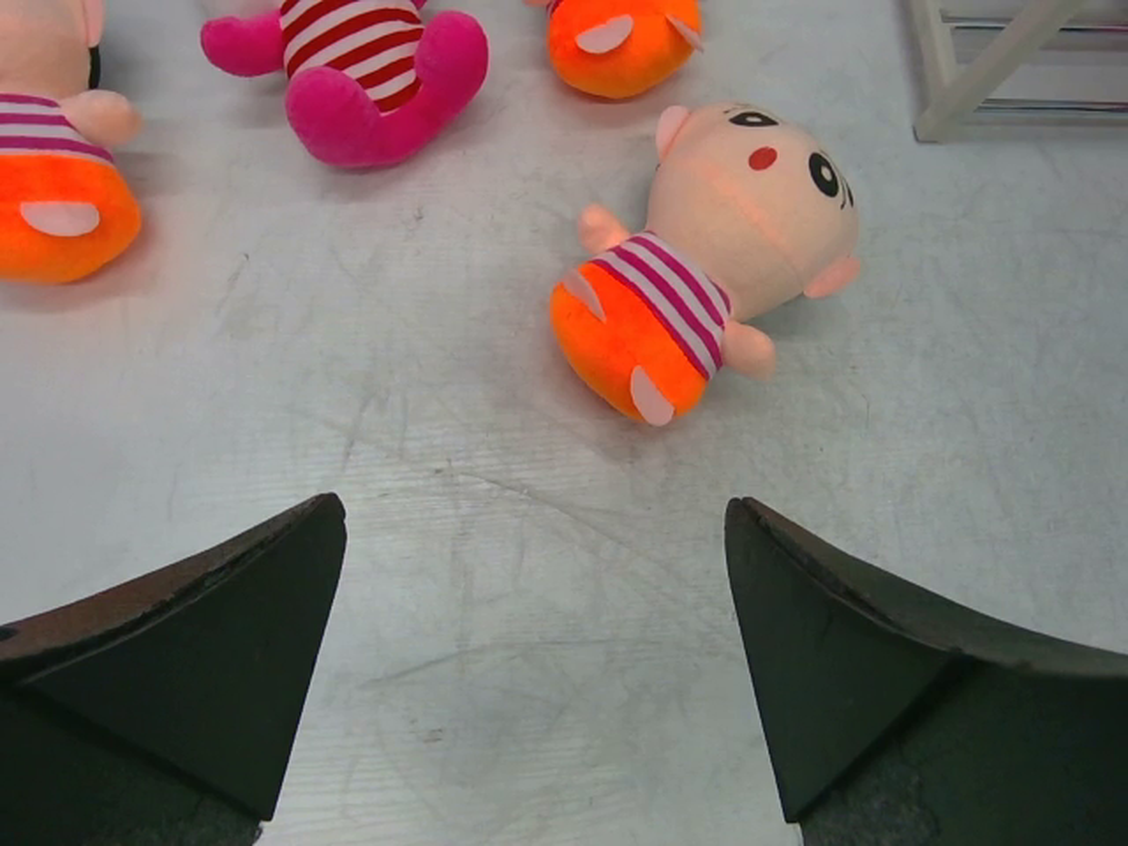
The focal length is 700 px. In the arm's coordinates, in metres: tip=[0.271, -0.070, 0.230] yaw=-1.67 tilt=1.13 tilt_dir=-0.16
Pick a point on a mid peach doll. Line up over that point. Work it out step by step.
Mid peach doll: pixel (749, 230)
Where the gripper would land: (502, 562)
Gap right in the picture ≈ 0.103 m
Gap up in the picture ≈ 0.146 m
Picture right, in the arm's axes = (cos(yaw), sin(yaw)) = (cos(-1.67), sin(-1.67)) = (-0.099, -0.995)
Picture up, in the arm's axes = (-sin(yaw), cos(yaw)) = (0.995, -0.099)
Move = gap right × picture right + gap up × picture up = 0.103 × (-0.099, -0.995) + 0.146 × (0.995, -0.099) = (0.135, -0.117) m
Target = tip + move = (0.271, -0.070) + (0.135, -0.117) = (0.406, -0.187) m
Length of the move = √(0.135² + (-0.117)²) = 0.179 m
Lined up already (within 0.02 m)? 0.179 ≥ 0.02, so no
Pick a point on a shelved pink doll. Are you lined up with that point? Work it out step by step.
Shelved pink doll: pixel (381, 78)
Where the gripper would land: (502, 562)
Gap right in the picture ≈ -0.072 m
Gap up in the picture ≈ 0.236 m
Picture right, in the arm's axes = (cos(yaw), sin(yaw)) = (cos(-1.67), sin(-1.67)) = (-0.099, -0.995)
Picture up, in the arm's axes = (-sin(yaw), cos(yaw)) = (0.995, -0.099)
Move = gap right × picture right + gap up × picture up = -0.072 × (-0.099, -0.995) + 0.236 × (0.995, -0.099) = (0.242, 0.048) m
Target = tip + move = (0.271, -0.070) + (0.242, 0.048) = (0.513, -0.022) m
Length of the move = √(0.242² + 0.048²) = 0.247 m
Lined up (within 0.02 m)? 0.247 ≥ 0.02, so no
